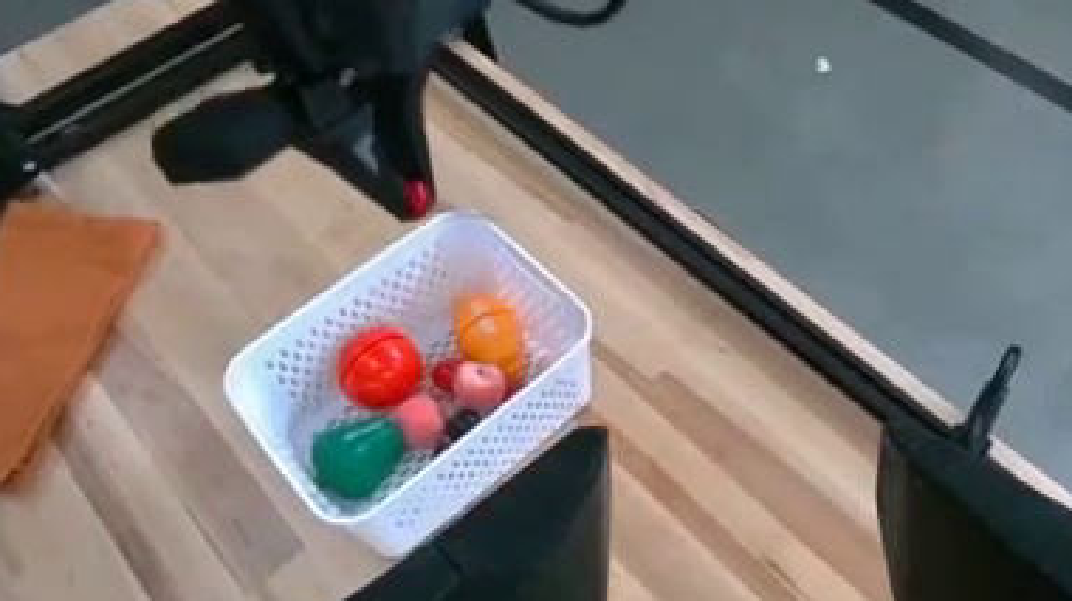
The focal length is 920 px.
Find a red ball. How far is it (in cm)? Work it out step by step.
Location: (379, 359)
Edge pixels: (339, 368), (421, 368)
Span in the image = 421 - 339 = 82 px
Real span ≈ 5.2 cm
Distance = focal length * real span / span in the image = 920 * 5.2 / 82 = 58.3 cm
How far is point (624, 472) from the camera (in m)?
0.595
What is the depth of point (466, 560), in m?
0.071
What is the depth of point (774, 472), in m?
0.592
